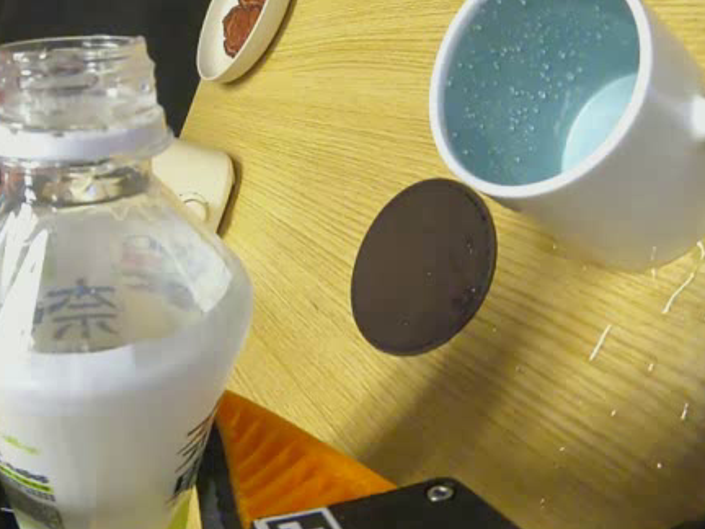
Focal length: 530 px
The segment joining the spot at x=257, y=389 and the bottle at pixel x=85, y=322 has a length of 278 millimeters.
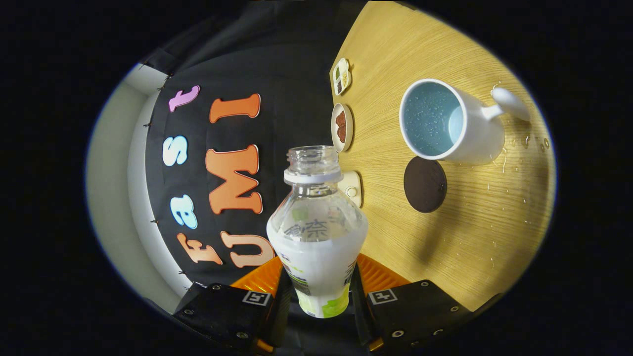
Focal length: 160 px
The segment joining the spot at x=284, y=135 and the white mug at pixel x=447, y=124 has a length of 633 millimeters.
